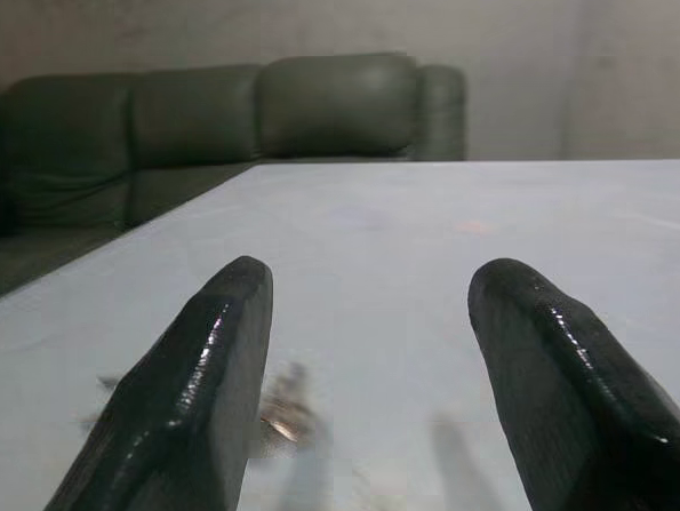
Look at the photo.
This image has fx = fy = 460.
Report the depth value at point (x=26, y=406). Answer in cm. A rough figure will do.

Looks like 23 centimetres.

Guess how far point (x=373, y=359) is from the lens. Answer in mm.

Roughly 254 millimetres.

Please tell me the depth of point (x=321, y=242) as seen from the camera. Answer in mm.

Around 442 millimetres.

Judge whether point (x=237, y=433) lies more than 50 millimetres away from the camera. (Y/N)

Y

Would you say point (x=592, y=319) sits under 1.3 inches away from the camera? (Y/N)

N

